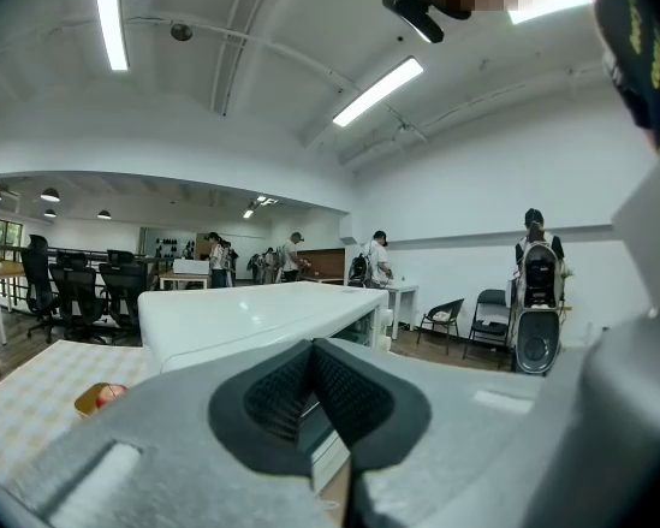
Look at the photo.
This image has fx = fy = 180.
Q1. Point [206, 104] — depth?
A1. around 1842 millimeters

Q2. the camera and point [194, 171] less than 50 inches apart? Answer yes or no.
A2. no

